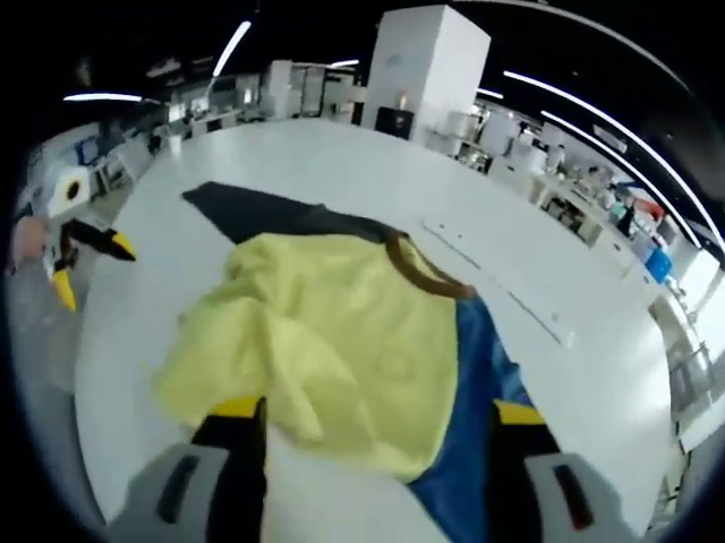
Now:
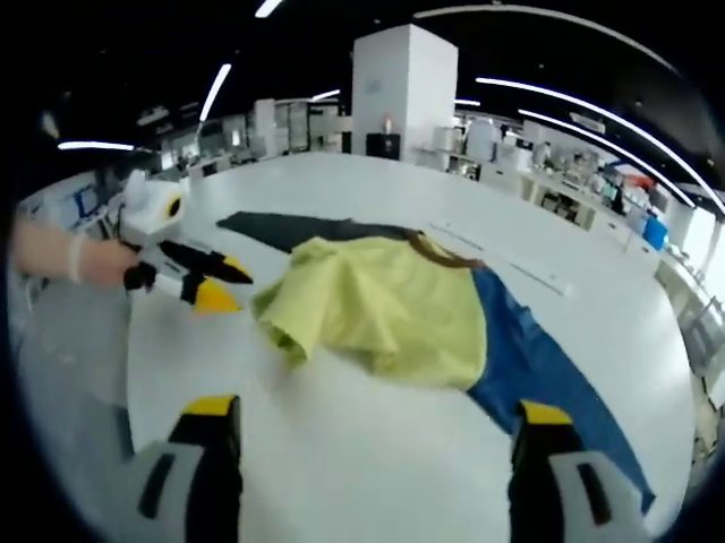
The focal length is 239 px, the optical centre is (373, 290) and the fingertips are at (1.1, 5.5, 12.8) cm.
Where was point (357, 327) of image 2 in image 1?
[274, 390]
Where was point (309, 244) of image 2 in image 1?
[253, 244]
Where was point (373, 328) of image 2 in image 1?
[290, 401]
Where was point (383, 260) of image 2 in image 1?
[347, 271]
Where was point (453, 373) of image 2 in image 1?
[393, 466]
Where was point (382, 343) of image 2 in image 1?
[301, 421]
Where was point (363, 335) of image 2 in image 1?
[280, 402]
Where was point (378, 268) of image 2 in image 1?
[336, 285]
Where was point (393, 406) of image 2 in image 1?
[314, 487]
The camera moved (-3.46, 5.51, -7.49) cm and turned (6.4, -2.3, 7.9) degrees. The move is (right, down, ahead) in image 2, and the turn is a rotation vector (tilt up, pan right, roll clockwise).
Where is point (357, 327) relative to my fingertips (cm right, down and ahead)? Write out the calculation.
Same point in image 1: (274, 390)
Lens distortion: too large to triangulate
Depth ~ 19.8 cm
Right of the camera = (x - centre x) * depth / focal length = (357 - 373) * 19.8 / 239 = -1.3 cm
Down from the camera = (y - centre y) * depth / focal length = (327 - 290) * 19.8 / 239 = 3.1 cm
Offset = (right, down, depth) - fingertips = (-1.3, 3.1, 19.8) - (1.1, 5.5, 12.8) = (-2.4, -2.4, 7.0) cm
Is that point where the fingertips would close? no
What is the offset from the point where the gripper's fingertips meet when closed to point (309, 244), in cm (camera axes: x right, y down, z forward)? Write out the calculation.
Same point in image 1: (253, 244)
Lens distortion: too large to triangulate
Depth ~ 30.8 cm
Right of the camera ~ -8.5 cm
Down from the camera ~ -6.1 cm
Offset = (right, down, depth) - fingertips = (-8.5, -6.1, 30.8) - (1.1, 5.5, 12.8) = (-9.6, -11.6, 18.0) cm
Is that point where the fingertips would close? no
